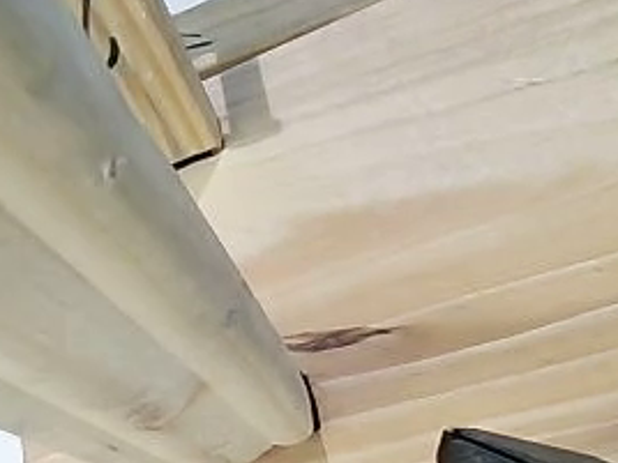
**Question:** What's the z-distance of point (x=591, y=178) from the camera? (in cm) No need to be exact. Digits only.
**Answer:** 16

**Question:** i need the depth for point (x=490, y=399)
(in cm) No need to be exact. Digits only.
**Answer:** 13

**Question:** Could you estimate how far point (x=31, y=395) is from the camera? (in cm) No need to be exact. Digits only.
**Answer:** 10

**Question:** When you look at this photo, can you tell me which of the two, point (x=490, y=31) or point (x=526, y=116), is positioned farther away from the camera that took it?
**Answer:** point (x=490, y=31)

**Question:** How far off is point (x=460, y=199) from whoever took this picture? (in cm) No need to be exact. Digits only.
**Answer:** 16

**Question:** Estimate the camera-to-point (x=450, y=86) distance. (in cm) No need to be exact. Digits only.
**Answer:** 19

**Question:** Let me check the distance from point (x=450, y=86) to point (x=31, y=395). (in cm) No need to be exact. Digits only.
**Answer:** 13

